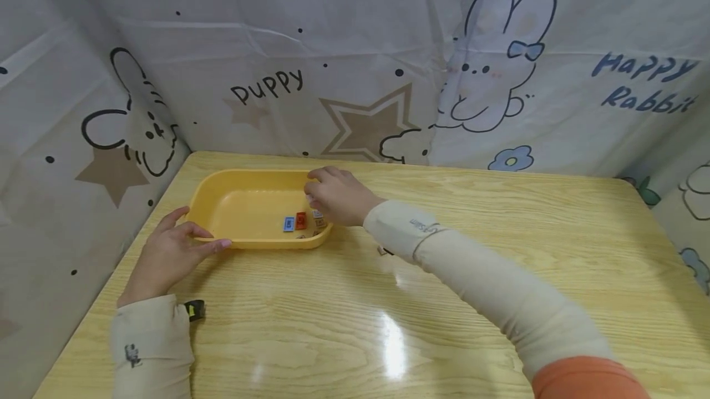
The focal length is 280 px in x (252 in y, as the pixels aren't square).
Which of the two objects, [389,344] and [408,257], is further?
[389,344]

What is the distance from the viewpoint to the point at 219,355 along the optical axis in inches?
15.28

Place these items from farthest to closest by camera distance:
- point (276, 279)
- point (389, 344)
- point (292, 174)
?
1. point (292, 174)
2. point (276, 279)
3. point (389, 344)

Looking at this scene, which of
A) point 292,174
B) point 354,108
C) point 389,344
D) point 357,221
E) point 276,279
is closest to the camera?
point 357,221

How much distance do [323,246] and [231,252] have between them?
6.25 inches

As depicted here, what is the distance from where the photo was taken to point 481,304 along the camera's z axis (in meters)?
0.260

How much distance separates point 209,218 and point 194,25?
341 millimetres

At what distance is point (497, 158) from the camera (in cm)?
60.7

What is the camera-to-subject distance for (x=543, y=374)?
0.207 metres

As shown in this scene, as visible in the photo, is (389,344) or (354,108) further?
(354,108)

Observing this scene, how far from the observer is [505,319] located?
0.806 ft

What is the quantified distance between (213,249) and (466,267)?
0.347m

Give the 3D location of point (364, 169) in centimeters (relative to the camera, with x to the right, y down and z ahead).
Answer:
(0.7, -7.7, 63.2)

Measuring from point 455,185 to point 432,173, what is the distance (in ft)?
0.195

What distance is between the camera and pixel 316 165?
0.640 m

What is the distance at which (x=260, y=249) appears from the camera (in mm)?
478

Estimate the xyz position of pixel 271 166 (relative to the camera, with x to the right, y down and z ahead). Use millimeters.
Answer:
(-203, -84, 622)

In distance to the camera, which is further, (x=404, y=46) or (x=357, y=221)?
(x=404, y=46)

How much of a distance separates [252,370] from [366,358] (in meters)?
0.159

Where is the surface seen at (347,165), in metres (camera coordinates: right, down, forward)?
(-0.033, -0.087, 0.636)

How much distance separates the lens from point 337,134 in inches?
22.22

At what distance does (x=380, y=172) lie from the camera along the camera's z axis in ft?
2.056

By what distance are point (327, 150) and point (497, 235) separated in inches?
15.67
